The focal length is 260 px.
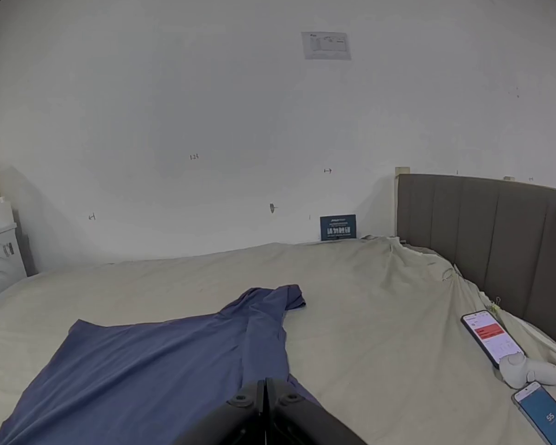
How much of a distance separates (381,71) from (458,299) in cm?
112.2

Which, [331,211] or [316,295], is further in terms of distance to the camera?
[331,211]

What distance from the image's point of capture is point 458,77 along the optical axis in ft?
3.683

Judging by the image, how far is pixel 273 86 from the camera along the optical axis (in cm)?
114.2

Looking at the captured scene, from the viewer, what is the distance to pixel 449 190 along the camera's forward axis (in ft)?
2.348

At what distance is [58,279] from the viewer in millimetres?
971

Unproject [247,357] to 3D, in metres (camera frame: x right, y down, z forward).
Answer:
(-0.056, 0.244, 0.430)

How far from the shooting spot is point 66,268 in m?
1.142

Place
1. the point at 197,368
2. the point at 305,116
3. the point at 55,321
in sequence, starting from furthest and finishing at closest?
the point at 305,116
the point at 55,321
the point at 197,368

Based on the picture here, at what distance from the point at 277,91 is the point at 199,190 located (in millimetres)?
589

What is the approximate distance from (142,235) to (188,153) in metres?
0.478

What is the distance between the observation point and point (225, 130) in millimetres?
1172

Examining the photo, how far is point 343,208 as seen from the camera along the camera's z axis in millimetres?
1243

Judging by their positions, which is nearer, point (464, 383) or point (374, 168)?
point (464, 383)

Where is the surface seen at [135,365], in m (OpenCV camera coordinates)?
(-0.273, 0.261, 0.396)

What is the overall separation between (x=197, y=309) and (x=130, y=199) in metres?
0.862

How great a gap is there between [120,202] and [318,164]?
100.7 centimetres

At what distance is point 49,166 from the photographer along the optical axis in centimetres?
115.1

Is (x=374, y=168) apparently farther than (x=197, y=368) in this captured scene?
Yes

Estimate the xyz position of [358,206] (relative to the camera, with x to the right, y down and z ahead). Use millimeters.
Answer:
(391, -86, 1242)

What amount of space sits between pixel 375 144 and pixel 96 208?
1.466m

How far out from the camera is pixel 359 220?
125.3 cm

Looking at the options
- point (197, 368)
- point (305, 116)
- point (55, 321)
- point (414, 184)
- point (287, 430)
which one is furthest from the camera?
point (305, 116)
